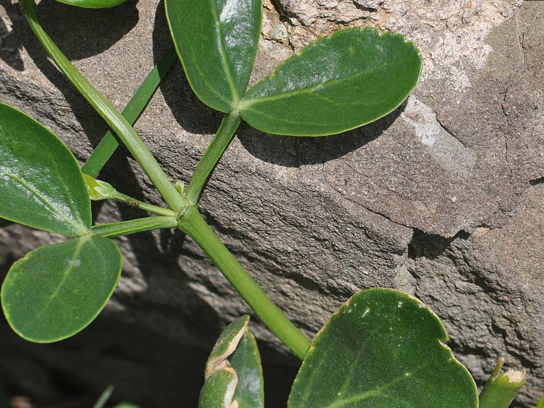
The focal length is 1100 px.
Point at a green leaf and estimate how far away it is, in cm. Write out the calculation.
Position in the image: (335, 84)
Endpoints: (240, 116), (418, 54)
Size in pixels = √((418 − 240)² + (116 − 54)²) = 188 px
Real size ≈ 3.1 cm
Depth = focal length × real size ÷ size in pixels = 1100 × 3.1 ÷ 188 = 18.1 cm
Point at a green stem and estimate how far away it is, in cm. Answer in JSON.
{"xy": [104, 110], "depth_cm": 18.6}
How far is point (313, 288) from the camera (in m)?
0.197
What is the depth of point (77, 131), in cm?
19.8
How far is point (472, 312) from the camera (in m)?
0.192
